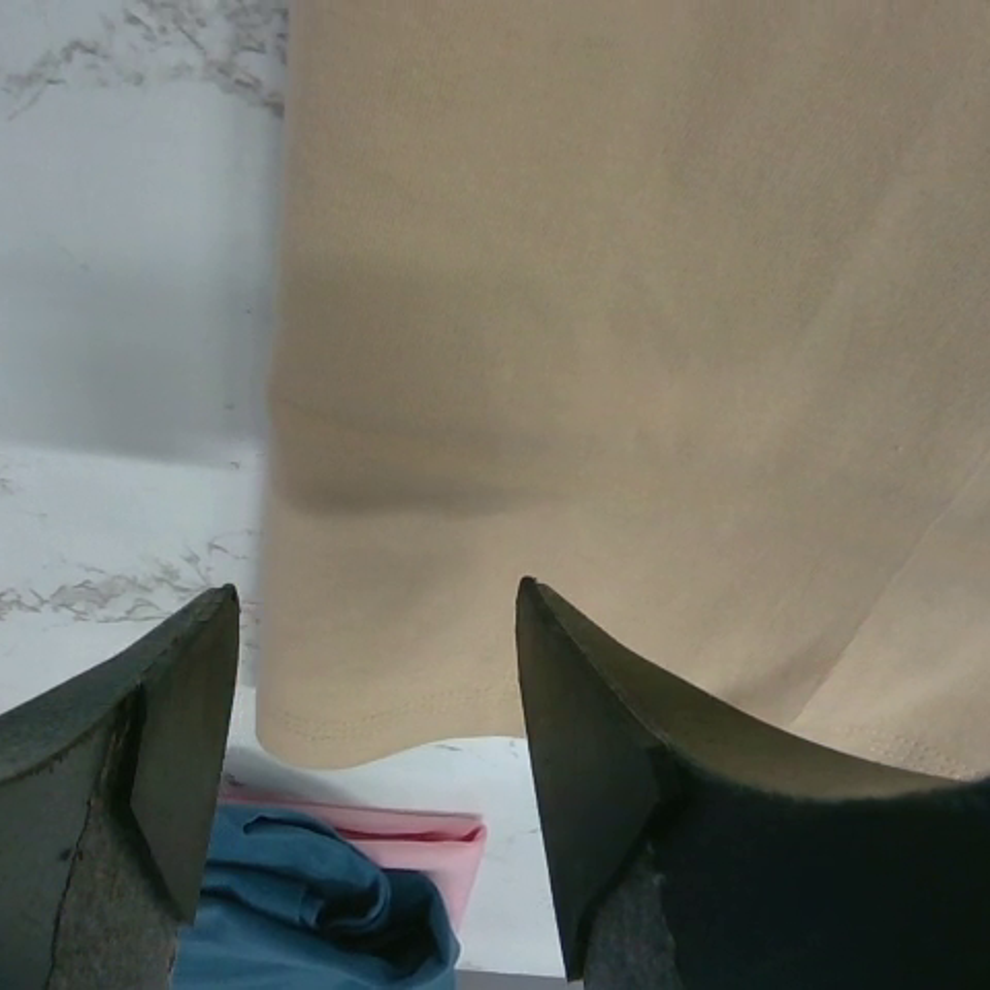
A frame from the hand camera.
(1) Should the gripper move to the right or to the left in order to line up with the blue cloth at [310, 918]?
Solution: left
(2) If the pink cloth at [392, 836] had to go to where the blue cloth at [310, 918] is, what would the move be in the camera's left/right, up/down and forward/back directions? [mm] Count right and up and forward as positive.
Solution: (-27, -22, -14)
